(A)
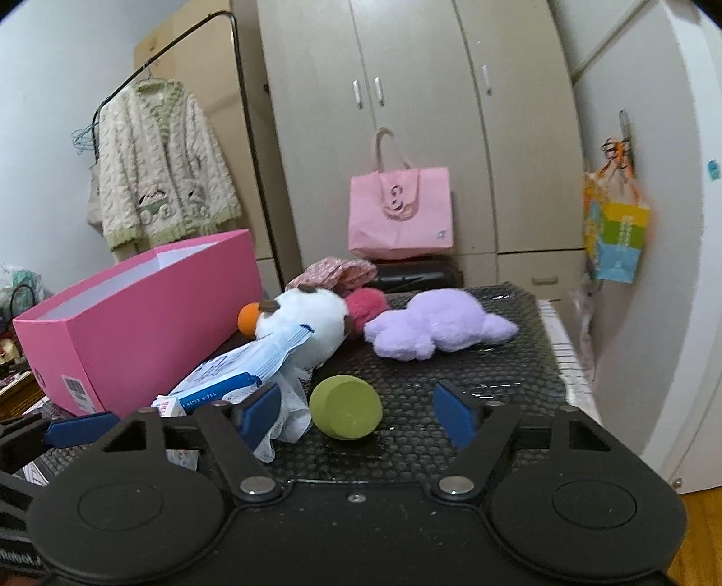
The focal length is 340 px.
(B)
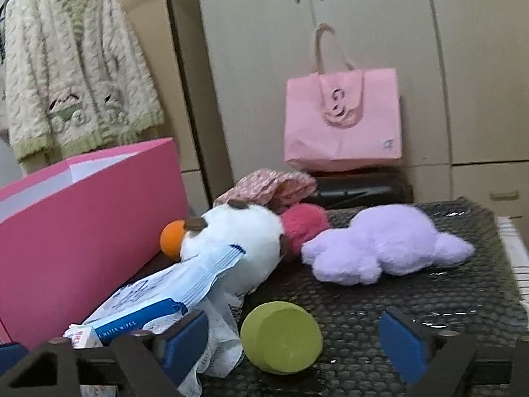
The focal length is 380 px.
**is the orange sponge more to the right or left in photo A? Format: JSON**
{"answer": "left"}

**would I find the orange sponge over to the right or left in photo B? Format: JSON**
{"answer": "left"}

